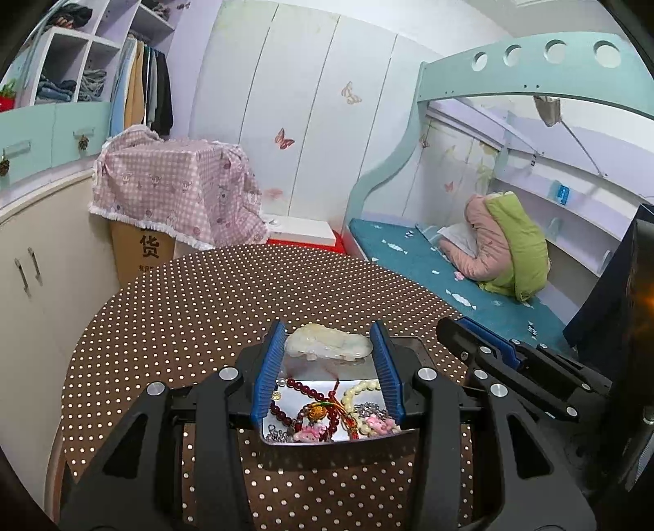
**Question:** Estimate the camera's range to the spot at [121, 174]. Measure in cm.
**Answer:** ~66.0 centimeters

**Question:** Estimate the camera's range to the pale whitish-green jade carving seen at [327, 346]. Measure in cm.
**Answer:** ~11.7 centimeters

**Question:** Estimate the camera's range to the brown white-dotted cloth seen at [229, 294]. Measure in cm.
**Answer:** ~31.8 centimeters

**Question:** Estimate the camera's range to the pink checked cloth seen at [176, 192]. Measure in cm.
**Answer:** ~74.9 centimeters

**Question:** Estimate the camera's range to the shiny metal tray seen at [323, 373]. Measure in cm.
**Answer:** ~22.3 centimeters

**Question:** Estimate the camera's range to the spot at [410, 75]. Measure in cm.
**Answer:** ~123.1 centimeters

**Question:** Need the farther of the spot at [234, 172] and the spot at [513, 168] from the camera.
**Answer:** the spot at [513, 168]

